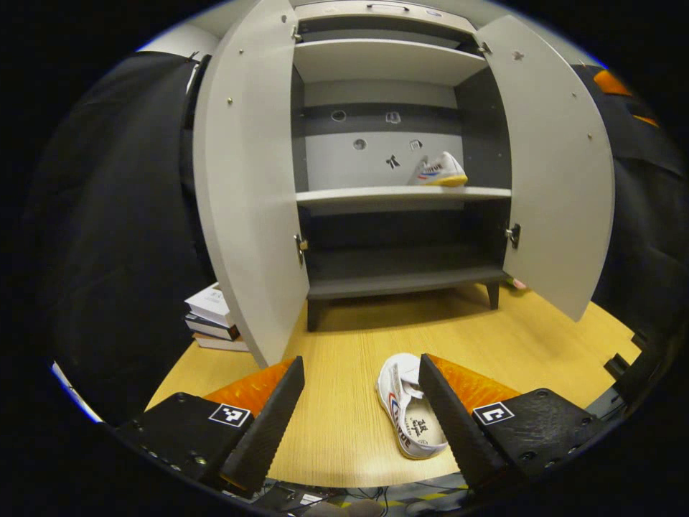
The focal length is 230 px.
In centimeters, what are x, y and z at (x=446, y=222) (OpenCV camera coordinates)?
(31.0, -12.8, 64.3)

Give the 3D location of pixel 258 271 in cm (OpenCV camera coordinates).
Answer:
(-9.2, 1.6, 23.2)

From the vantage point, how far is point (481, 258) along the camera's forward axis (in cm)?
48.4

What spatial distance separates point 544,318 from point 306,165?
792 mm

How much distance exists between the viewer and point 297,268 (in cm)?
38.2

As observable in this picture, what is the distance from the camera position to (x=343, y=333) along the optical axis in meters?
0.474

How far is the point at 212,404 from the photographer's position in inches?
2.75

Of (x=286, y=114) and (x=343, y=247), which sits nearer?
(x=286, y=114)

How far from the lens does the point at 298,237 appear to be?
388mm

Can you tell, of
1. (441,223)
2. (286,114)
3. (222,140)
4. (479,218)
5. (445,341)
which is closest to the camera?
(222,140)

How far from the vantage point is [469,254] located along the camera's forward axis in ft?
1.707

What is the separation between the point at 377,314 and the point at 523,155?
0.518m

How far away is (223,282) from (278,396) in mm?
119

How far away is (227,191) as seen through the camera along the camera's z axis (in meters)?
0.170

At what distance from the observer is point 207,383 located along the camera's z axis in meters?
0.337

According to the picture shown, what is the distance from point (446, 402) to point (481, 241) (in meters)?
0.539

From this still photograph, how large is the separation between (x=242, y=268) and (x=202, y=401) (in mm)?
145

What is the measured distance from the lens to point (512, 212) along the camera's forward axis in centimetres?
36.9

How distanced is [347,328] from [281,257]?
269mm

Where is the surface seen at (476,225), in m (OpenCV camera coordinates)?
(0.350, -0.101, 0.535)

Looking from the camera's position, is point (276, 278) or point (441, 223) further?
point (441, 223)

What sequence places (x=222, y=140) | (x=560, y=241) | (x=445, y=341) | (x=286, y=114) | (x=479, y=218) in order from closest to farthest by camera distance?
(x=222, y=140) → (x=560, y=241) → (x=286, y=114) → (x=445, y=341) → (x=479, y=218)

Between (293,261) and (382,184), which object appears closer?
(293,261)
